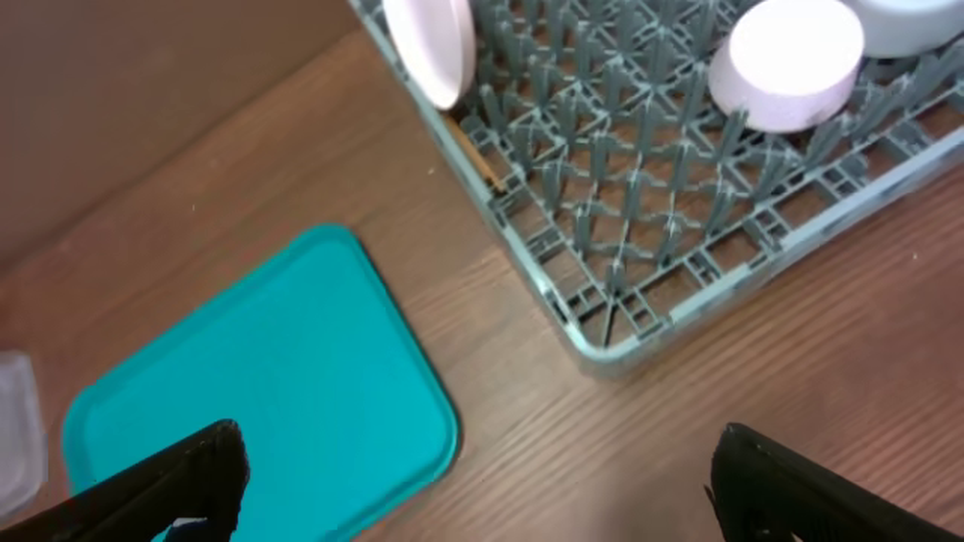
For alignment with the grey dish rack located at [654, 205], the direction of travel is right.
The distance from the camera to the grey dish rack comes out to 477 mm.
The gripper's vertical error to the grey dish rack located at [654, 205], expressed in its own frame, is 70 mm down.
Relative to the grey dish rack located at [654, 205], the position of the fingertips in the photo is lower.
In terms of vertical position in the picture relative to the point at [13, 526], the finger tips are further up.
